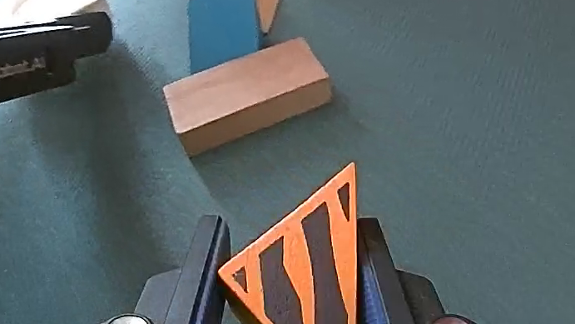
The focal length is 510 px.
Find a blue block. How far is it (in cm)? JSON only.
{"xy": [221, 19], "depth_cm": 21.2}
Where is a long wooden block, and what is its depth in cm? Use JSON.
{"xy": [225, 102], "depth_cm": 18.5}
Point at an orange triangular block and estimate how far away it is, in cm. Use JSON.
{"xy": [290, 286], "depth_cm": 9.5}
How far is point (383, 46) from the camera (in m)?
0.217
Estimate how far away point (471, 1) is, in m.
0.230
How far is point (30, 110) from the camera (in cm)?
22.0
